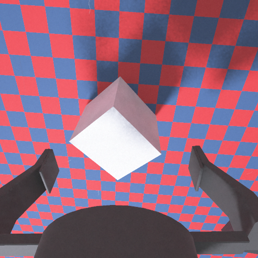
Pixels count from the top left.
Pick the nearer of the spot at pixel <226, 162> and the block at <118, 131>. the block at <118, 131>
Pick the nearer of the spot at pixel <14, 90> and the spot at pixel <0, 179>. the spot at pixel <14, 90>
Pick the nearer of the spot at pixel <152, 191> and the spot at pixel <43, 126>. the spot at pixel <43, 126>
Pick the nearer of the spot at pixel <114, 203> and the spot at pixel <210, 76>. the spot at pixel <210, 76>
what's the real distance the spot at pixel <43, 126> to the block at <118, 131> approximately 115 mm
